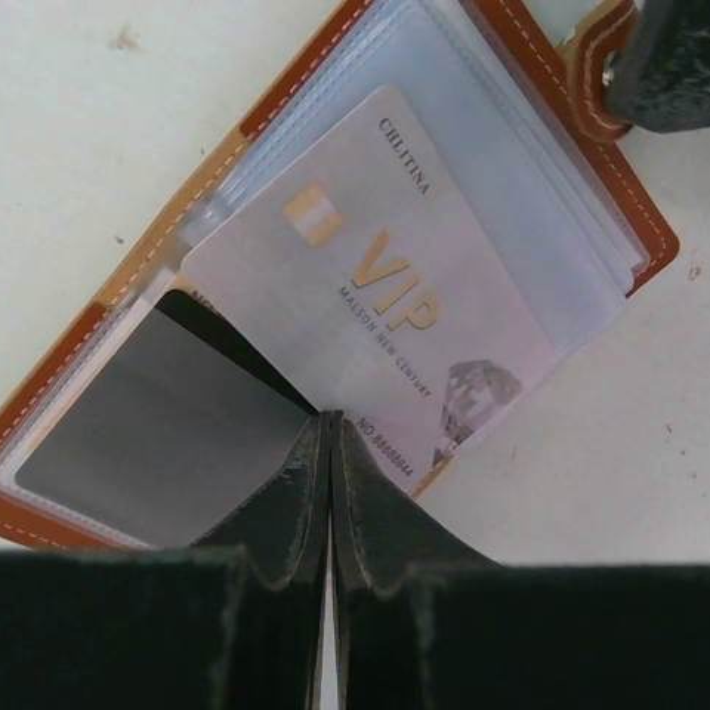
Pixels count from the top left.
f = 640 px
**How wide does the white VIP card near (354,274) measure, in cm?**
approximately 5.4 cm

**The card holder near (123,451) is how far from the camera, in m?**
approximately 0.139 m

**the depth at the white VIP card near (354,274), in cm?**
approximately 13.4 cm

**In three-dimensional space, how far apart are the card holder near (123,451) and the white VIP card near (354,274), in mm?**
approximately 63 mm

